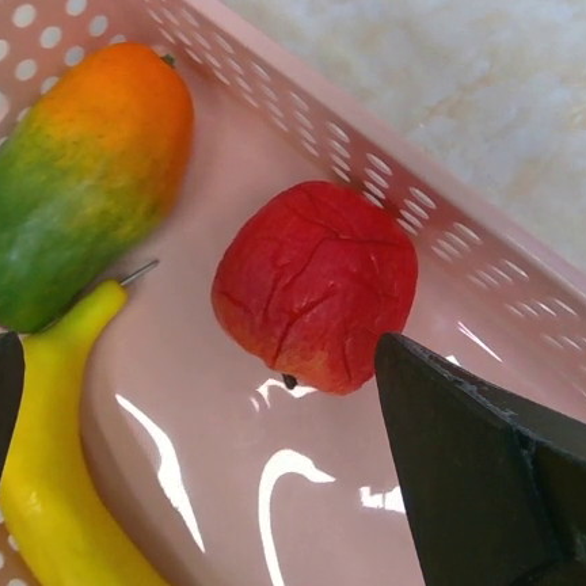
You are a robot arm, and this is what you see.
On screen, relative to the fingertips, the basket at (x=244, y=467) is lower.
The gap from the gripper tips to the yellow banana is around 11.4 cm.
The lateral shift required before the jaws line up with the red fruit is 3.4 cm to the right.
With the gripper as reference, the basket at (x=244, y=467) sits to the right.
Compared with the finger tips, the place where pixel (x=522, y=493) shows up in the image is lower.
